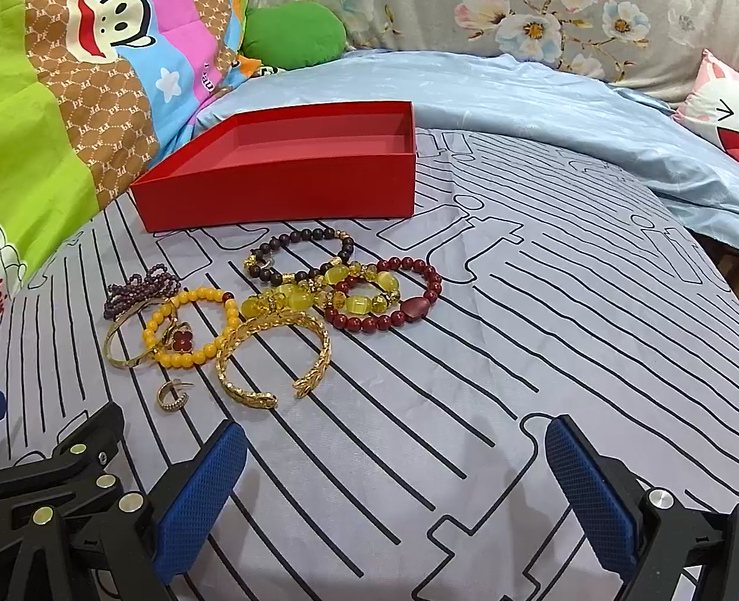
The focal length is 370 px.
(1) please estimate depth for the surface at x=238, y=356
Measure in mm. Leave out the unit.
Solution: 182
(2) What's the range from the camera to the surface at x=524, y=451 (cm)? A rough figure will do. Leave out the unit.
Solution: 13
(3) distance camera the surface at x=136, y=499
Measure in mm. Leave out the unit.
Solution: 63
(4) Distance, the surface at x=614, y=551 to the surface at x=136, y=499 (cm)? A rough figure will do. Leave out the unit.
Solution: 11
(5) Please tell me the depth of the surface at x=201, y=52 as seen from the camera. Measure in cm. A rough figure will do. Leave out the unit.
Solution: 52
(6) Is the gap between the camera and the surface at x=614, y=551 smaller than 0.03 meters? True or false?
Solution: false
